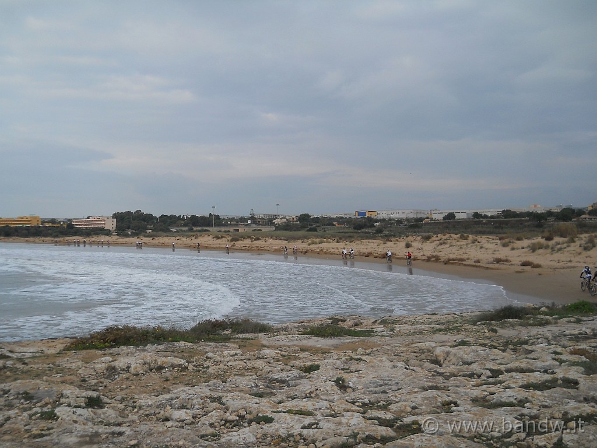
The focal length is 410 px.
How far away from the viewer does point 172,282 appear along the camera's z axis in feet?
83.3

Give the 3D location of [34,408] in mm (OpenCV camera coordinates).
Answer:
(-3347, 2334, 5156)

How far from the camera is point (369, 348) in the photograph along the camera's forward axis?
8789 mm

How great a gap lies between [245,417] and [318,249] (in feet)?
151

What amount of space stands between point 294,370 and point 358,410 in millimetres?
2182

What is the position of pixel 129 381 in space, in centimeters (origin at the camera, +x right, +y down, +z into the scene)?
(-272, 253, 653)

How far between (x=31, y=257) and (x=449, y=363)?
53679 millimetres

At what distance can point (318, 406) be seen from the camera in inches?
202

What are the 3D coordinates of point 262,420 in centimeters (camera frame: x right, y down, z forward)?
(-42, 230, 475)

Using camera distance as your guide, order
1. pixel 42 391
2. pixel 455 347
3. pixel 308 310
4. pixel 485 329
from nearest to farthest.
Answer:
1. pixel 42 391
2. pixel 455 347
3. pixel 485 329
4. pixel 308 310

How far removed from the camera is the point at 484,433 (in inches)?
160

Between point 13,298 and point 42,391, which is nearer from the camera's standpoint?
point 42,391

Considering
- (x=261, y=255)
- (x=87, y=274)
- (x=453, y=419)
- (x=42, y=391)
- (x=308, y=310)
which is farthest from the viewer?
(x=261, y=255)

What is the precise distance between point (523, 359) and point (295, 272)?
2434cm

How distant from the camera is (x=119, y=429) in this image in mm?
4648

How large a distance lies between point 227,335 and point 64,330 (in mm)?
5584

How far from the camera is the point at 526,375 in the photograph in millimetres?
5660

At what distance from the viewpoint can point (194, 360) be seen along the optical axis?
7.68 meters

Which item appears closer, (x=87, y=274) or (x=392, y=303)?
(x=392, y=303)

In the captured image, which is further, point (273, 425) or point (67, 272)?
point (67, 272)

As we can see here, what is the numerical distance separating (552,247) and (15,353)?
3375 cm

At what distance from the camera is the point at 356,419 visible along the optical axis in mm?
4633

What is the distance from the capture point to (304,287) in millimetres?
22828
